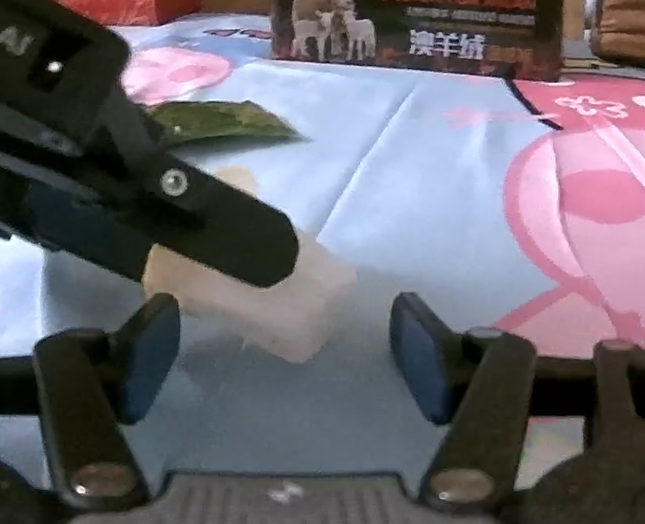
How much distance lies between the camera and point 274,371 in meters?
0.159

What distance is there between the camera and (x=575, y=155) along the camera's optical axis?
0.840 feet

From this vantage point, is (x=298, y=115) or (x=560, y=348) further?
(x=298, y=115)

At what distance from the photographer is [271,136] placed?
0.282m

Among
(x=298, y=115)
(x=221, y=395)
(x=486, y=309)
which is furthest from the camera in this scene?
(x=298, y=115)

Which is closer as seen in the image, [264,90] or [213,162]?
[213,162]

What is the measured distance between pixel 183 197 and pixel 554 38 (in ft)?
1.047

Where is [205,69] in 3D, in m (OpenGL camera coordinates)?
(-0.078, 0.129, -0.387)

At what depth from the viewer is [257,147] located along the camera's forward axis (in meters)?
0.272

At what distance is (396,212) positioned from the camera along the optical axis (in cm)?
22.3

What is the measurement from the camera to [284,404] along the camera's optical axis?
149 millimetres

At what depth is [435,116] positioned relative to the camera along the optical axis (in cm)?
30.3

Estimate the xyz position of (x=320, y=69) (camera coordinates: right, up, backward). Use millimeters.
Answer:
(-1, 125, -382)

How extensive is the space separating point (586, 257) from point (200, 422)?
0.441ft

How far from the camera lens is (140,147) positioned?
0.100 meters

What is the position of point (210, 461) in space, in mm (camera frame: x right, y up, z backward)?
(-25, -47, -135)

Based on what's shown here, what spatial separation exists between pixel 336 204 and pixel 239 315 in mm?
94

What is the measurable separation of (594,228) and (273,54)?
28.0 cm

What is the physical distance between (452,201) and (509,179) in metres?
0.031

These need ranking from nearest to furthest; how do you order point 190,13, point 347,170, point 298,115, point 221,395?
point 221,395 < point 347,170 < point 298,115 < point 190,13

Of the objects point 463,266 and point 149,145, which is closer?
point 149,145

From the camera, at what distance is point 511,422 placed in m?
0.073

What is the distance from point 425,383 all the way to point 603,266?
0.372 feet
